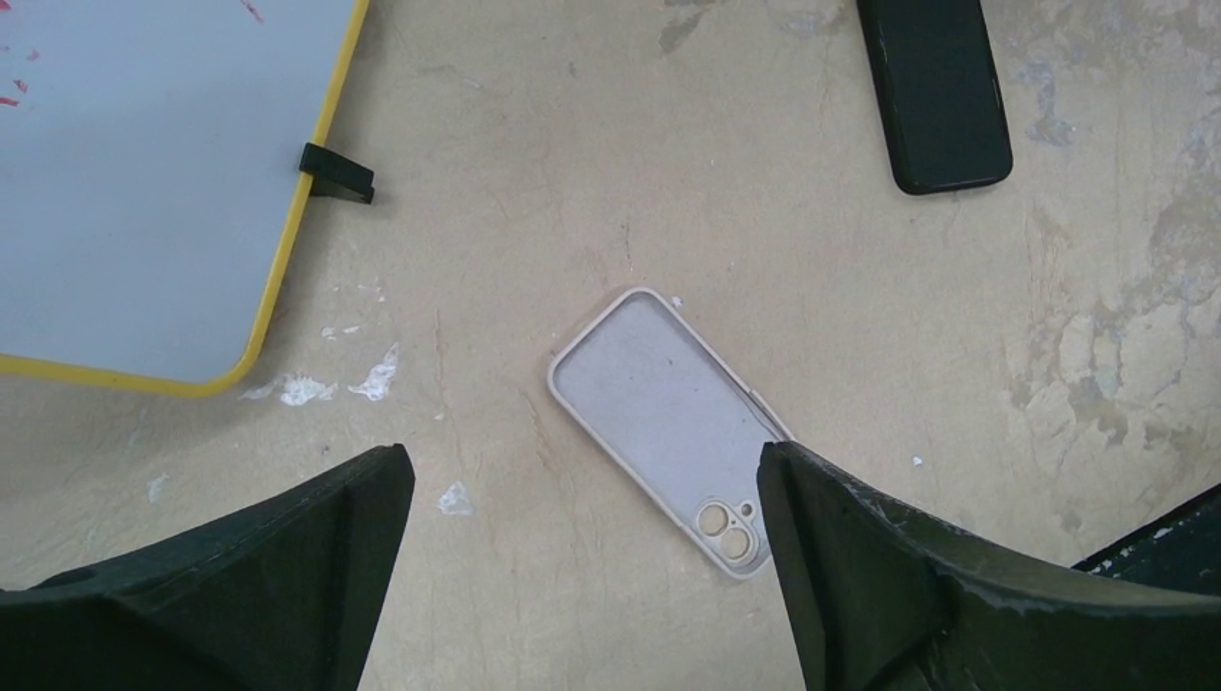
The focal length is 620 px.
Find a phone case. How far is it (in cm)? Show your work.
Position in the image: (642, 382)
Endpoints: (638, 481), (742, 381)
Span in the image = sqrt((742 - 638)^2 + (481 - 381)^2) = 144 px
Real span ≈ 7.7 cm
Depth = focal length * real span / span in the image = 620 * 7.7 / 144 = 33.2 cm
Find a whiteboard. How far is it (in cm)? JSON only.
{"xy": [167, 97], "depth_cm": 22.6}
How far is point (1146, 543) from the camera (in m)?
0.368
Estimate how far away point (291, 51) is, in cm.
26.4
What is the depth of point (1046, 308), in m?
0.372
